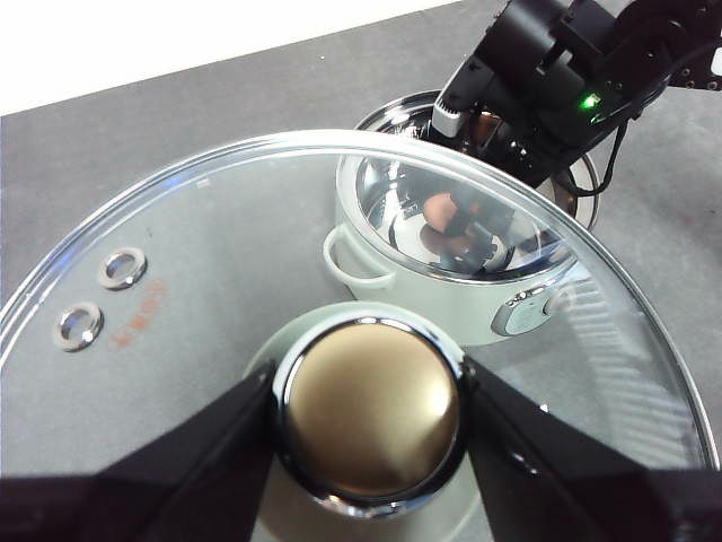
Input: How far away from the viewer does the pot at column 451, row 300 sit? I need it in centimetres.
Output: 43.1 centimetres
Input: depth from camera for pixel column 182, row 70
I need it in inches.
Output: 30.3 inches
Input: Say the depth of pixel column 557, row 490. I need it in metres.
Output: 0.075 metres
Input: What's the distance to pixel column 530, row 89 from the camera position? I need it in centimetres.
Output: 34.1 centimetres
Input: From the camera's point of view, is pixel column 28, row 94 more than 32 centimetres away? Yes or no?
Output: yes
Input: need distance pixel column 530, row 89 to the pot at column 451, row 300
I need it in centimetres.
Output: 17.5 centimetres
